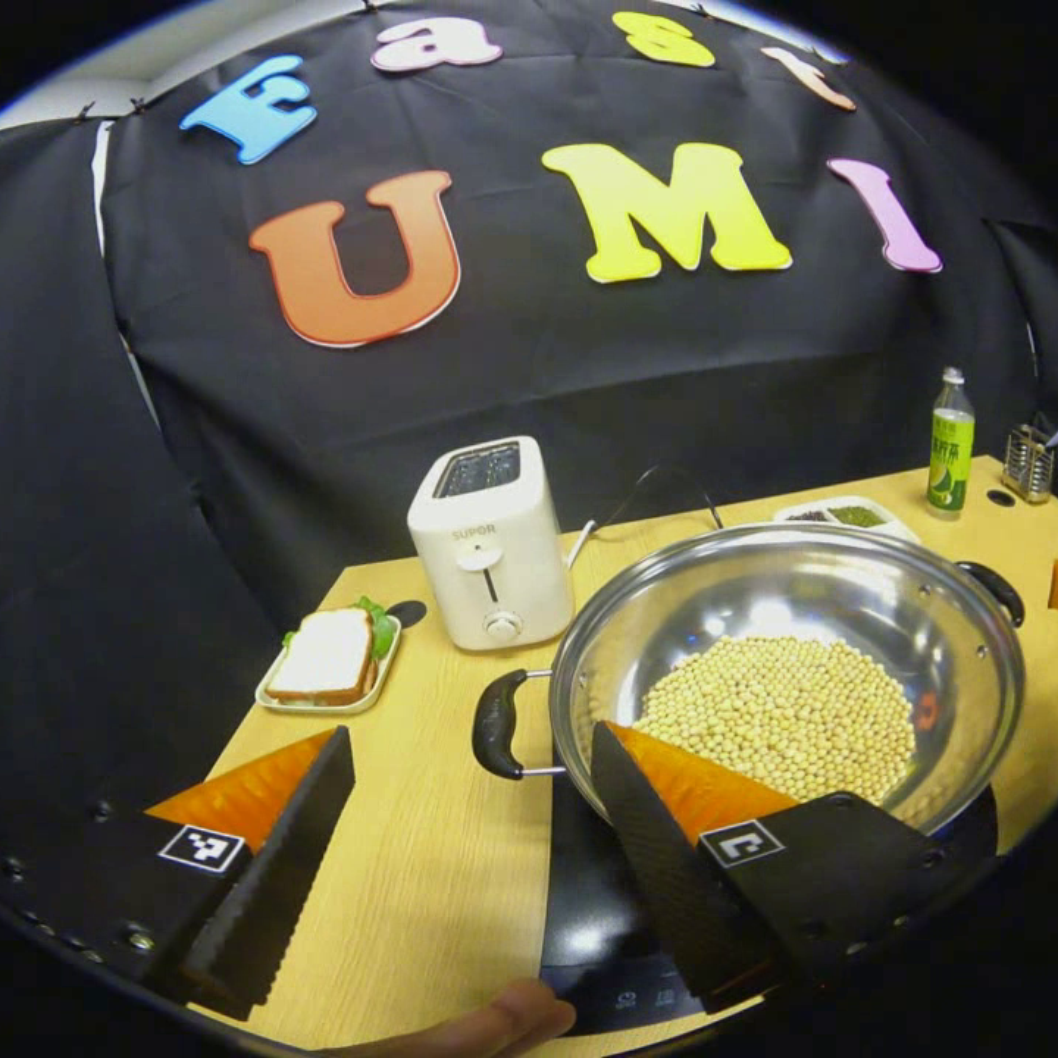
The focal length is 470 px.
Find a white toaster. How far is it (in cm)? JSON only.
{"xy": [479, 516], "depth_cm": 39.2}
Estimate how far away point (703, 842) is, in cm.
6.4
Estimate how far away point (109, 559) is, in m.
0.561
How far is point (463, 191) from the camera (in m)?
0.500
